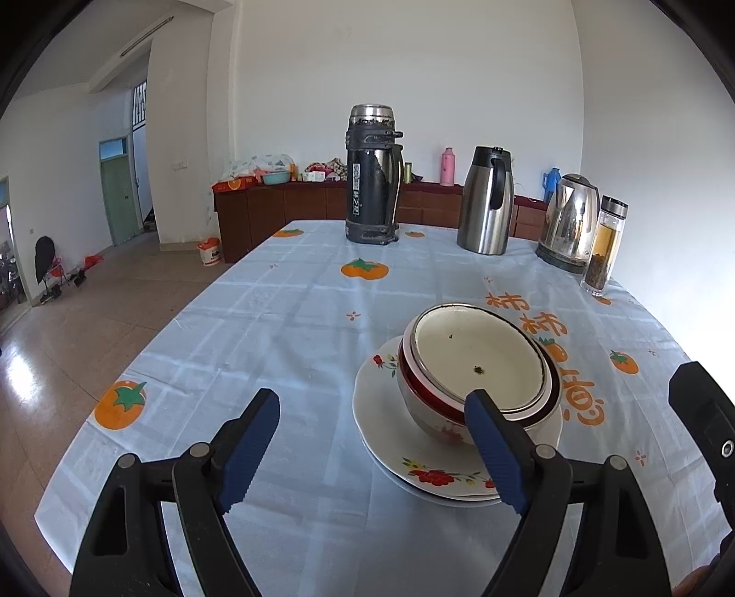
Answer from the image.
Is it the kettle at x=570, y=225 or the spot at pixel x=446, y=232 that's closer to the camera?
The kettle at x=570, y=225
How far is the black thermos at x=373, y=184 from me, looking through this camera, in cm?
Approximately 57.7 centimetres
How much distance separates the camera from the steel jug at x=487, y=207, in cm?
Approximately 56.9 centimetres
